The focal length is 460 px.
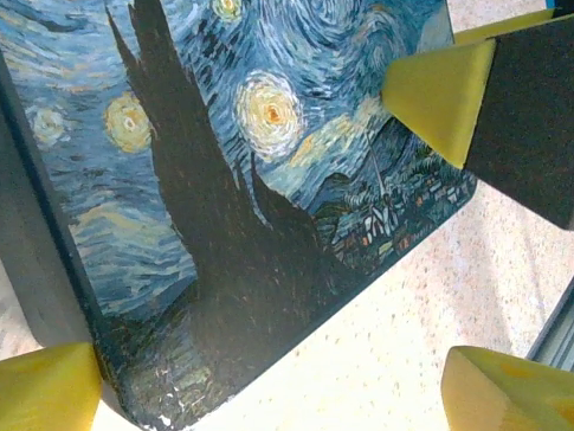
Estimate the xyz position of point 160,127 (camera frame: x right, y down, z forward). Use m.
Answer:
(-0.027, -0.019, 0.096)

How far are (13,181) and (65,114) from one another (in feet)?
0.064

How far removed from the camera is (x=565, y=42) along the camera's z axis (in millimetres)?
113

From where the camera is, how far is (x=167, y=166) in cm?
9.8

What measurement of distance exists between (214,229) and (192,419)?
42 mm

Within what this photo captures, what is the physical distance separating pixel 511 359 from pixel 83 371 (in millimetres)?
79

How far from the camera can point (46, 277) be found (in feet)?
0.324

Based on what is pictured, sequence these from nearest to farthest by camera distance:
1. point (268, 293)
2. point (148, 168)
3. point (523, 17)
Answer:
point (148, 168) → point (268, 293) → point (523, 17)

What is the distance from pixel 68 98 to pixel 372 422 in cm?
25.4

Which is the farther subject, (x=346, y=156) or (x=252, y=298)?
(x=346, y=156)

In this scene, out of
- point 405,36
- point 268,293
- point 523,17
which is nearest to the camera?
point 268,293

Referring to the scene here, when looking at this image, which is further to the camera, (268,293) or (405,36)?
(405,36)

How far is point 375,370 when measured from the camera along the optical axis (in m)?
0.277

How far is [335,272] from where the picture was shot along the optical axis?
0.135m

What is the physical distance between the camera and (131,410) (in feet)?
0.297

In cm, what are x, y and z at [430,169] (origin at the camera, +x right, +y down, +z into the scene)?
(5.3, -1.7, 17.3)

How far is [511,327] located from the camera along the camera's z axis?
41.9cm

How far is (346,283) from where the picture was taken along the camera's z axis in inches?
5.47

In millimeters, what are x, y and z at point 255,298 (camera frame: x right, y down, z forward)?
(-8, 20, 114)

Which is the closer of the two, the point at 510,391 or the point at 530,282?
the point at 510,391

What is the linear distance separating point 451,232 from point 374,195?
0.216 meters

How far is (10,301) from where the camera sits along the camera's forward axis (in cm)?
14.2
